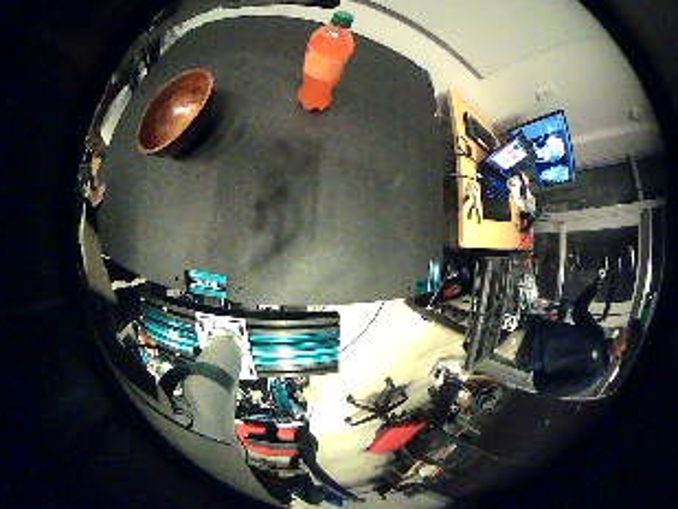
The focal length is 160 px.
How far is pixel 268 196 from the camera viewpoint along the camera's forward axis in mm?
289

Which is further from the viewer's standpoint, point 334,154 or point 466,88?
point 466,88

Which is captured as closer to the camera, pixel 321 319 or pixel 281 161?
pixel 281 161

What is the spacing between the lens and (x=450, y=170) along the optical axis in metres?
0.81

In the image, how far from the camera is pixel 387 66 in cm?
30.8

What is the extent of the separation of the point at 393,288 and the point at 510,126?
4.058ft

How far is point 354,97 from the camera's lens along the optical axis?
30.2 cm

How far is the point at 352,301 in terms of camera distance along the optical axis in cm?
34.9

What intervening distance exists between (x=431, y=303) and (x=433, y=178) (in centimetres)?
109.3

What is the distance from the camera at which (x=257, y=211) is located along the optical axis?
287 millimetres

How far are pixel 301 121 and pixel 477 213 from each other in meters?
0.66

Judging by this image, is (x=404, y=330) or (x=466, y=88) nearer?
(x=466, y=88)

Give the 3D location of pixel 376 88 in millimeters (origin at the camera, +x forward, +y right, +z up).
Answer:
(312, 87, 465)

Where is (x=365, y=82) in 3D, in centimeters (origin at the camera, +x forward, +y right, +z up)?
(30.2, 5.1, 47.8)

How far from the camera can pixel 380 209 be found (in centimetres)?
35.1

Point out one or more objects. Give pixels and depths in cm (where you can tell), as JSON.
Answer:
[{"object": "orange bottle", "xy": [325, 66], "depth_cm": 15.5}, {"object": "black table", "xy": [319, 202], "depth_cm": 31.4}, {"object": "floor", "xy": [358, 442]}]

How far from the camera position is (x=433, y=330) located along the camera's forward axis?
1354mm

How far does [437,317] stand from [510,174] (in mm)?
874
